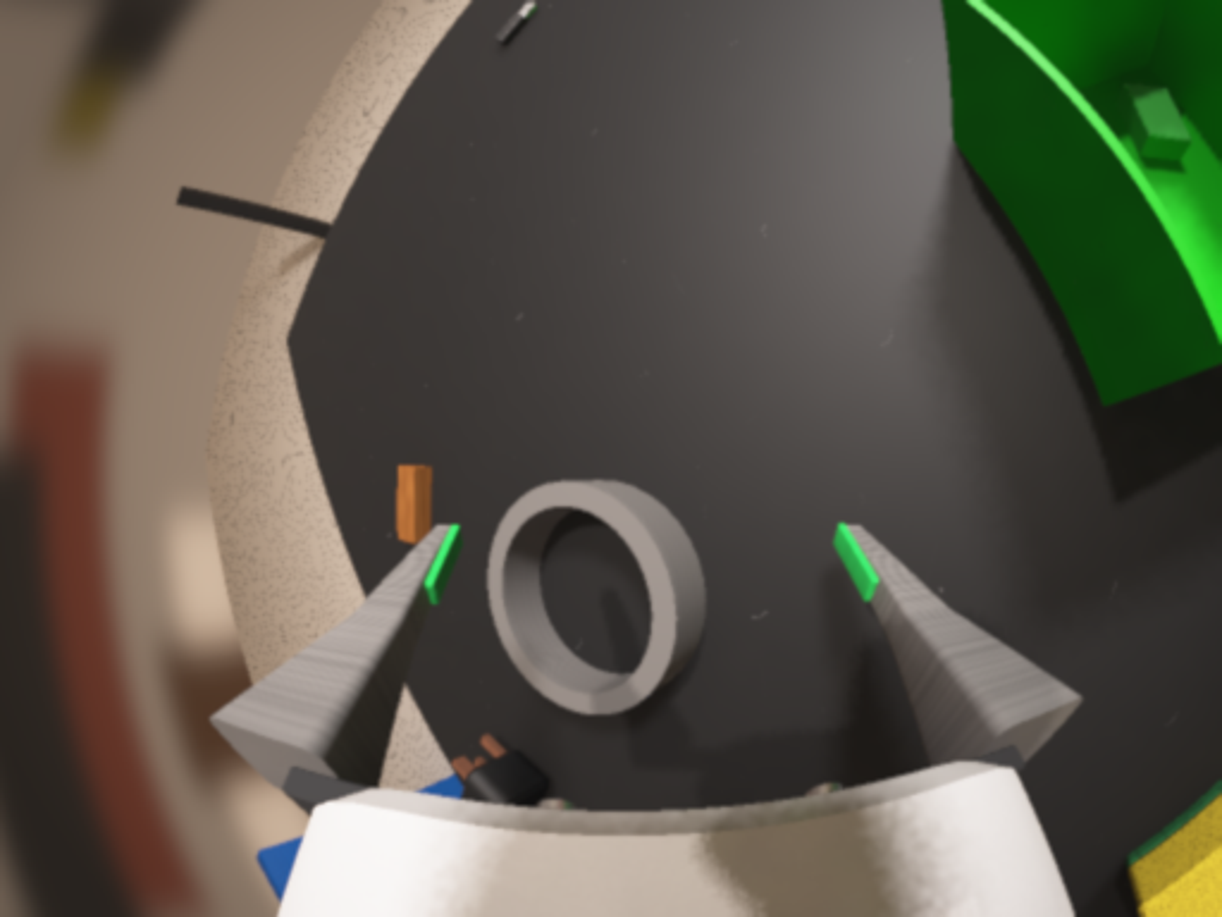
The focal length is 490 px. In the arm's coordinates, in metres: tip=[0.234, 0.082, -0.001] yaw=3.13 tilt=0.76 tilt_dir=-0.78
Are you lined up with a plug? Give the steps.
Plug: at (516, 25)
Where the gripper would land if lowered vertically: (720, 521)
Offset right in the image ≈ -0.128 m
Offset up in the image ≈ 0.334 m
Image right, in the arm's axes = (cos(yaw), sin(yaw)) = (cos(3.13), sin(3.13)) = (-1.000, 0.012)
Image up, in the arm's axes = (-sin(yaw), cos(yaw)) = (-0.012, -1.000)
Move = offset right × image right + offset up × image up = -0.128 × (-1.000, 0.012) + 0.334 × (-0.012, -1.000) = (0.124, -0.336) m
Target = tip + move = (0.234, 0.082) + (0.124, -0.336) = (0.358, -0.254) m
Distance to move = √(0.124² + (-0.336)²) = 0.358 m
Lined up (within 0.02 m)? 0.358 ≥ 0.02, so no
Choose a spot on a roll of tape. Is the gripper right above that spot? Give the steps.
Roll of tape: at (531, 617)
Where the gripper would land if lowered vertically: (720, 521)
Offset right in the image ≈ -0.085 m
Offset up in the image ≈ -0.049 m
Image right, in the arm's axes = (cos(yaw), sin(yaw)) = (cos(3.13), sin(3.13)) = (-1.000, 0.012)
Image up, in the arm's axes = (-sin(yaw), cos(yaw)) = (-0.012, -1.000)
Move = offset right × image right + offset up × image up = -0.085 × (-1.000, 0.012) + (-0.049) × (-0.012, -1.000) = (0.086, 0.048) m
Target = tip + move = (0.234, 0.082) + (0.086, 0.048) = (0.320, 0.130) m
Distance to move = √(0.086² + 0.048²) = 0.098 m
Lined up (within 0.02 m)? 0.098 ≥ 0.02, so no
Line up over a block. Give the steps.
Block: at (414, 502)
Where the gripper would land if lowered vertically: (720, 521)
Offset right in the image ≈ -0.180 m
Offset up in the image ≈ -0.002 m
Image right, in the arm's axes = (cos(yaw), sin(yaw)) = (cos(3.13), sin(3.13)) = (-1.000, 0.012)
Image up, in the arm's axes = (-sin(yaw), cos(yaw)) = (-0.012, -1.000)
Move = offset right × image right + offset up × image up = -0.180 × (-1.000, 0.012) + (-0.002) × (-0.012, -1.000) = (0.180, 0.000) m
Target = tip + move = (0.234, 0.082) + (0.180, 0.000) = (0.414, 0.082) m
Distance to move = √(0.180² + 0.000²) = 0.180 m
Already lined up (within 0.02 m)? 0.180 ≥ 0.02, so no
